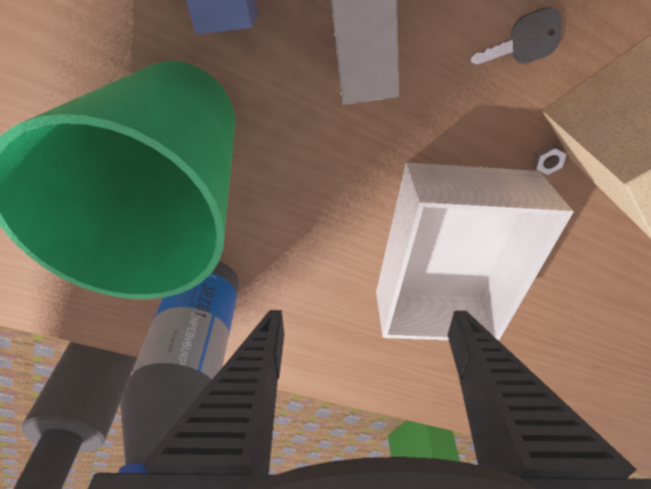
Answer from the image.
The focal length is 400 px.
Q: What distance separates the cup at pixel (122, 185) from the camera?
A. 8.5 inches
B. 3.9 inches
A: A
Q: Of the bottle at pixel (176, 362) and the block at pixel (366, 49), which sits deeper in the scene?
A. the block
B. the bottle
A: B
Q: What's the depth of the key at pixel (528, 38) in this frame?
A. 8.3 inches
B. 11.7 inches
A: A
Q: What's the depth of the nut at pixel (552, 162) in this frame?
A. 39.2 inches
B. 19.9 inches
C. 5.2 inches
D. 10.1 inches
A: D
